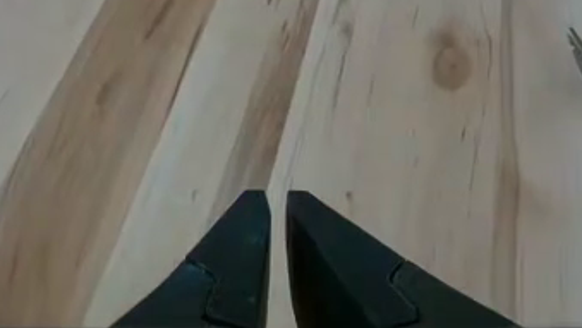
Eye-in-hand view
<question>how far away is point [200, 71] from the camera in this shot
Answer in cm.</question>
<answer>21.9 cm.</answer>
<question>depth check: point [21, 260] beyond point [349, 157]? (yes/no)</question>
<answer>No.</answer>
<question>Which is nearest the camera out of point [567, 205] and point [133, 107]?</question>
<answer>Point [133, 107].</answer>
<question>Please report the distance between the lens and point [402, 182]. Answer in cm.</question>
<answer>22.1 cm.</answer>
